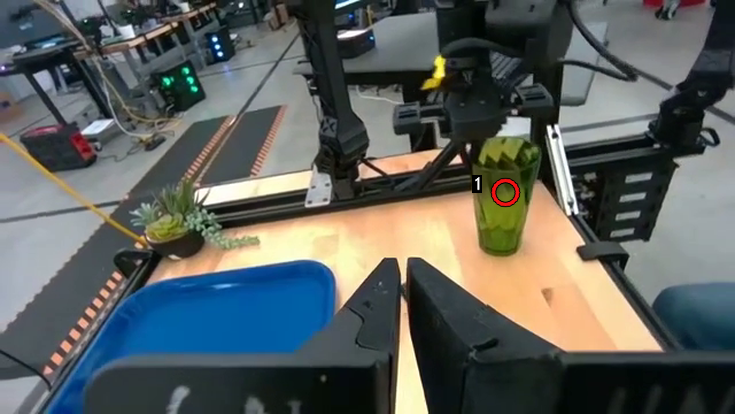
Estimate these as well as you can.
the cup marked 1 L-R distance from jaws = 162 mm to the right
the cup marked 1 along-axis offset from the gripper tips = 365 mm
